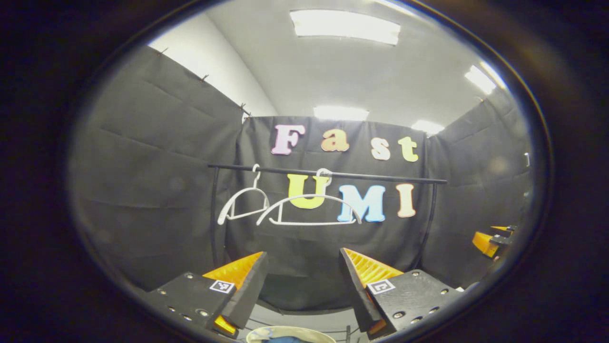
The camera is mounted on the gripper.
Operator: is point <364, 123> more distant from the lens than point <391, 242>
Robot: Yep
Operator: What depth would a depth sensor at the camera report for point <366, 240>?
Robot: 1.16 m
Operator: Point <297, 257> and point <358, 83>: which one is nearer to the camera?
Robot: Point <297, 257>
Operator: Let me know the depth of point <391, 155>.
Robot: 1.34 m
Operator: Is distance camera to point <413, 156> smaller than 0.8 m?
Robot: Nope
